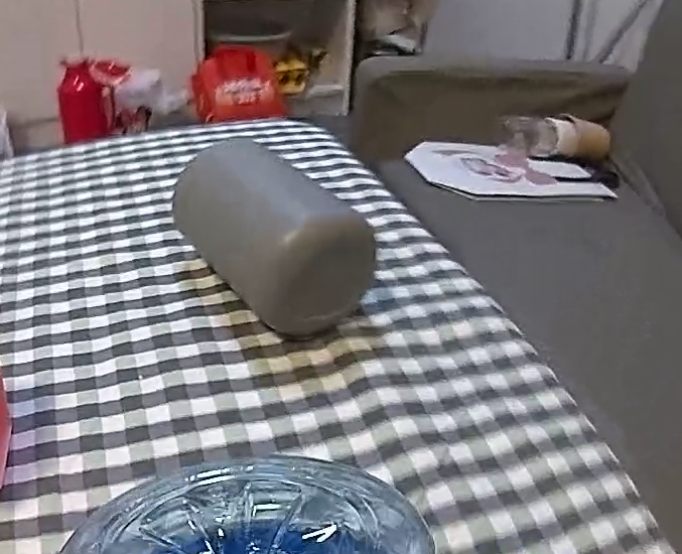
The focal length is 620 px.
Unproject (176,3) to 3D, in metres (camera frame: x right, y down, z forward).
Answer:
(-0.449, -0.844, 1.697)

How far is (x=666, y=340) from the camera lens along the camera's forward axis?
2.330 feet

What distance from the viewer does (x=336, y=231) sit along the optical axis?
11.37 inches

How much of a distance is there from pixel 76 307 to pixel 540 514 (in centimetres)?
25.8

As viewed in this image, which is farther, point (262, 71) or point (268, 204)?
point (262, 71)

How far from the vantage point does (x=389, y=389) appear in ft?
0.929

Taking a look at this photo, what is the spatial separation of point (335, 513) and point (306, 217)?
0.638 feet

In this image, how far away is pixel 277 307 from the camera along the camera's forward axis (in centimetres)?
28.9

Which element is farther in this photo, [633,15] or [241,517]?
[633,15]

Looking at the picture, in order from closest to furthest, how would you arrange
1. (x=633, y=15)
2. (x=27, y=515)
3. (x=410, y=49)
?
(x=27, y=515)
(x=633, y=15)
(x=410, y=49)

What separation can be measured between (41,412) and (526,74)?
1.068m

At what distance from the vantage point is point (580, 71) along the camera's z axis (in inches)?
44.26

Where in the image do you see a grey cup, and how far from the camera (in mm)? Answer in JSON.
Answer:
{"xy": [275, 239], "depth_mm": 281}

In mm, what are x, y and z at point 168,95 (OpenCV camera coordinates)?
(-472, -542, 1698)

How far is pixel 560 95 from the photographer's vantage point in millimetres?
1124

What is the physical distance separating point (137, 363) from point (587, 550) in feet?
0.727

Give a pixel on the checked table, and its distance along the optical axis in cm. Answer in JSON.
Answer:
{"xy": [169, 355], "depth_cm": 29.2}

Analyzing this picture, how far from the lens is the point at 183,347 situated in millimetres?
298

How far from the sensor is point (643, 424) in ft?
1.916
